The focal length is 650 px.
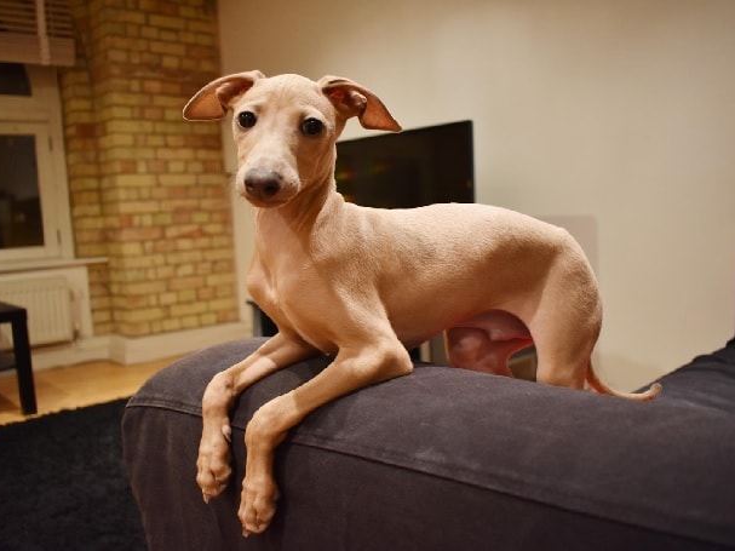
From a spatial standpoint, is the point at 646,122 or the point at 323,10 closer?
the point at 646,122

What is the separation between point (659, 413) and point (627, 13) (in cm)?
235

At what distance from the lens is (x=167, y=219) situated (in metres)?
4.68

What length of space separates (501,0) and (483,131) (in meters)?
0.59

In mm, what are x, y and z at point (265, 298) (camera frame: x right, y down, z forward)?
(-161, 36, 1031)

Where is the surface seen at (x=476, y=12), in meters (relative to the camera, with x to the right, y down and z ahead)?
(0.52, -1.27, 3.17)

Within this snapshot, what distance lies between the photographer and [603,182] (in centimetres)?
275

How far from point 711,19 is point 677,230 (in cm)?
77

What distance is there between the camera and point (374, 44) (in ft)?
12.3

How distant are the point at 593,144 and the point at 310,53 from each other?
215cm

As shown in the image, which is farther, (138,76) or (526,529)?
(138,76)

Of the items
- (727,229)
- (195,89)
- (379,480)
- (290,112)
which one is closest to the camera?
(379,480)

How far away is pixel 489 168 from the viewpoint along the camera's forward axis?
318 centimetres

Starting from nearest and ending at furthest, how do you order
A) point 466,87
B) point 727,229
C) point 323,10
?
point 727,229 → point 466,87 → point 323,10

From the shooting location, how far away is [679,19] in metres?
2.46

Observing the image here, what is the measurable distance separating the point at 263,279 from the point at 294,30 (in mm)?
3690

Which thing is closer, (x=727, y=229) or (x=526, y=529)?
(x=526, y=529)

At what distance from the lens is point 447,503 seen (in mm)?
706

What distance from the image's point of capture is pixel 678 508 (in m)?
0.58

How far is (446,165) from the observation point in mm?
3006

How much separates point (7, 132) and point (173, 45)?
1.29 meters

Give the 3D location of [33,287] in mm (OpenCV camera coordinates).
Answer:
(-2264, 82, 4386)

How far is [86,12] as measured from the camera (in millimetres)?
4537
